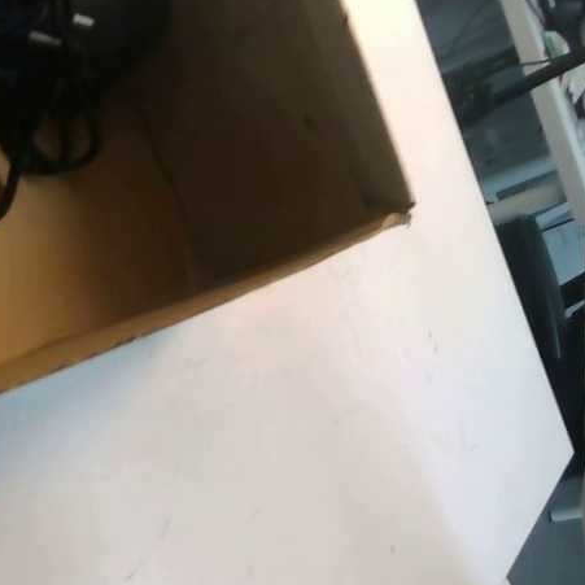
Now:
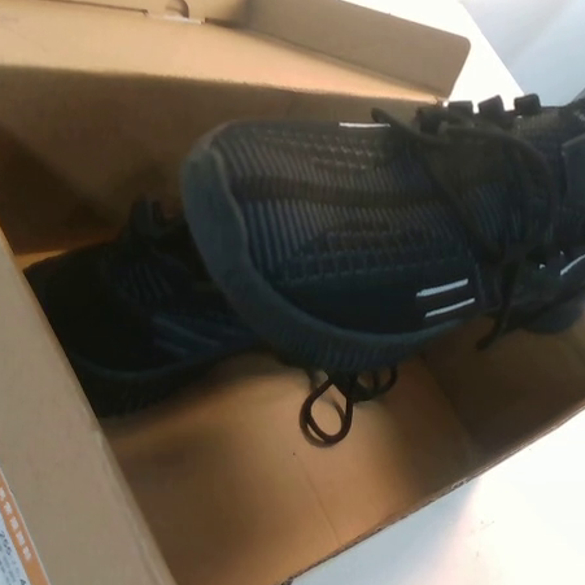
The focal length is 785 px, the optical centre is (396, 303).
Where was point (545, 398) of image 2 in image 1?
[301, 220]
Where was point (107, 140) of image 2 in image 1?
out of view
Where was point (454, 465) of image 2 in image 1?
[165, 283]
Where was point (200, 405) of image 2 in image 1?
out of view
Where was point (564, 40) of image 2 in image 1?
out of view
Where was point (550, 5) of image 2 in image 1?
out of view
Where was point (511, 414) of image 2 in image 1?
[254, 232]
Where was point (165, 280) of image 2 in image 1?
out of view
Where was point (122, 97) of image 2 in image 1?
out of view
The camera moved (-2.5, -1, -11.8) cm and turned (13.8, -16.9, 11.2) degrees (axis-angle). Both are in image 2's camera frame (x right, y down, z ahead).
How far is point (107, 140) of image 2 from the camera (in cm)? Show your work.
In image 1: out of view, so can't triangulate
Estimated depth: about 34.7 cm
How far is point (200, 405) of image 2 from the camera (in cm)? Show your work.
In image 1: out of view, so can't triangulate
Estimated depth: about 40.6 cm
